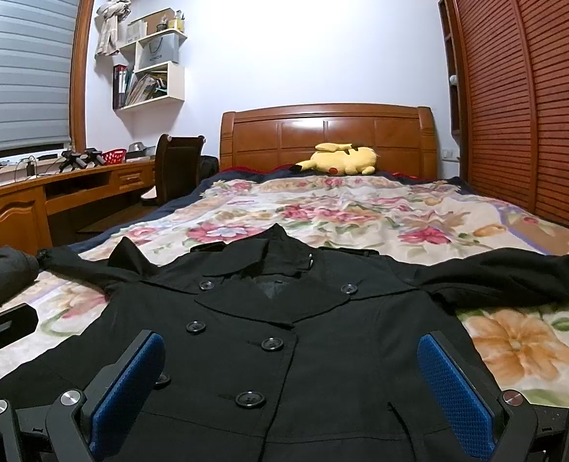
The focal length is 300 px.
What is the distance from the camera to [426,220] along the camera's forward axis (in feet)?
2.554

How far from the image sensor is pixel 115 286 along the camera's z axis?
0.415 metres

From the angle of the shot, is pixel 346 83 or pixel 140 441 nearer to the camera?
pixel 140 441

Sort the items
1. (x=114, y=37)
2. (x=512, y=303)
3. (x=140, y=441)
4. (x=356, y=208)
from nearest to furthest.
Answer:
(x=140, y=441) < (x=512, y=303) < (x=356, y=208) < (x=114, y=37)

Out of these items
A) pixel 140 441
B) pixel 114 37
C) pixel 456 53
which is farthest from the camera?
pixel 114 37

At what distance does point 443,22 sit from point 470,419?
2247mm

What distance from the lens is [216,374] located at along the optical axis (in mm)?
257

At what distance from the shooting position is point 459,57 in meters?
1.241

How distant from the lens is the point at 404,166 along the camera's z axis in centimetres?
172.1

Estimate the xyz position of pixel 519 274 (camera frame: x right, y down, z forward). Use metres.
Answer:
(0.326, 0.056, 0.329)

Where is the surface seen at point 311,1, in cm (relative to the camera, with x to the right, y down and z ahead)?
(17.6, -160.5, 168.0)

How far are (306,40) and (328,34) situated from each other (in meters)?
0.153

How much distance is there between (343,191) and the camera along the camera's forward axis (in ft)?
4.495

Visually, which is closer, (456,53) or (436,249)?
(436,249)

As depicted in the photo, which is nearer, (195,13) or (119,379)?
(119,379)

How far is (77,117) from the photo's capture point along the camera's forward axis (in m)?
1.586

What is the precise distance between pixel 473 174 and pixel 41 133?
2.469 m

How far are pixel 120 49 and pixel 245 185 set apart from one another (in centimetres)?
156.2

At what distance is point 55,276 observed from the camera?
0.522 meters

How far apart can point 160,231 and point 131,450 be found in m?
0.771

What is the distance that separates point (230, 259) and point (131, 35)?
7.768ft

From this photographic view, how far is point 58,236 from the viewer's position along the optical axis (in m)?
1.183

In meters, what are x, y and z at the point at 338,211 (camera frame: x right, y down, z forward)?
(0.174, -0.064, 0.977)
